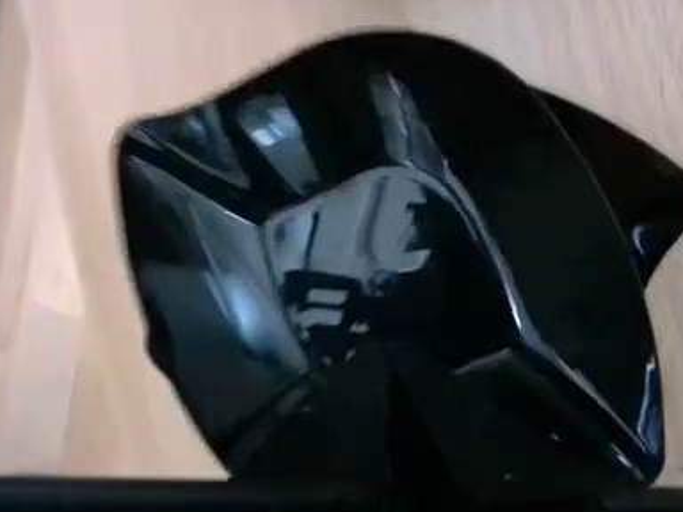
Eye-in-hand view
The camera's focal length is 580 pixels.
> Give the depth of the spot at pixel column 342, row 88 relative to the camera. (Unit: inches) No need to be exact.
5
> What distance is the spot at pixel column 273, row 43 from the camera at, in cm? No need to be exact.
15
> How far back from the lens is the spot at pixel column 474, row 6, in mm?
136
